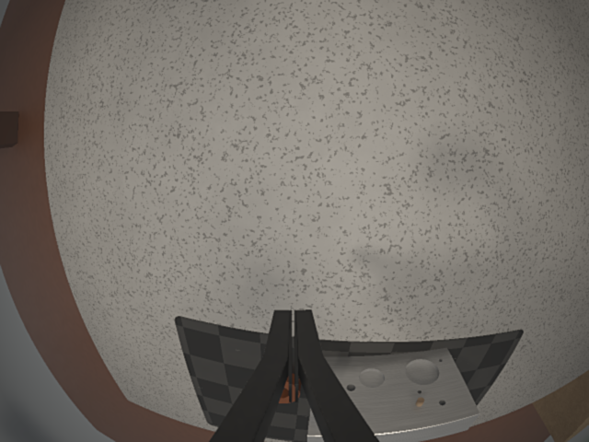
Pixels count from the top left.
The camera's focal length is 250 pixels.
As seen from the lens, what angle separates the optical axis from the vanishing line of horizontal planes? 74 degrees.
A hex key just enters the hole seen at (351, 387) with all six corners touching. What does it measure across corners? 10 millimeters.
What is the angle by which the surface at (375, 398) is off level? 90 degrees.
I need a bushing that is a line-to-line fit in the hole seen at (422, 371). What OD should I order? 44 millimeters.
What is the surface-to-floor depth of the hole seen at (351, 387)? 12 millimeters.
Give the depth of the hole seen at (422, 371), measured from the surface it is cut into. 6 millimeters.
